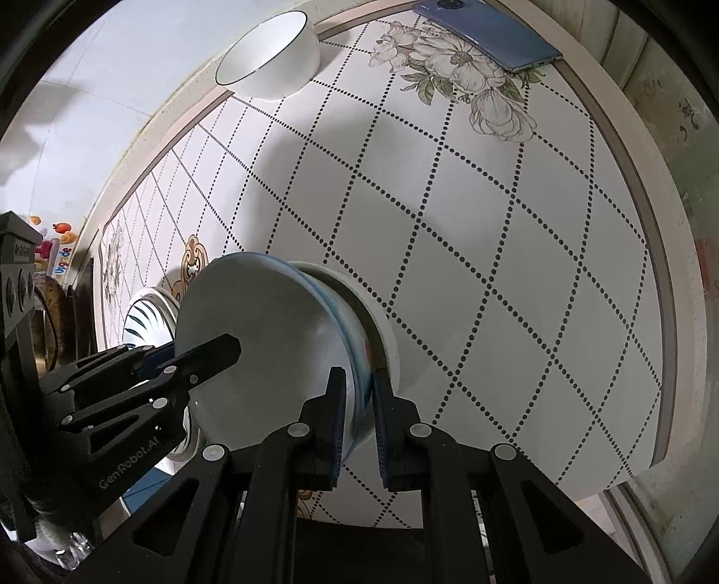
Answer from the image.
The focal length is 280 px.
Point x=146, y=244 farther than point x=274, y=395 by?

15.2 cm

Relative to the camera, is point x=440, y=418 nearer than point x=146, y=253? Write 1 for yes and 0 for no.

1

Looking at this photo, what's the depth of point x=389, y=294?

18.4 cm

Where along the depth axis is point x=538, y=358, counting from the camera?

14.9 cm

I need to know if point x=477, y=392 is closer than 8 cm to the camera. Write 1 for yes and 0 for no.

0

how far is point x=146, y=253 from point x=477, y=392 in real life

43.8 cm

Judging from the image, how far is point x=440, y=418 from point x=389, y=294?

9.2 cm

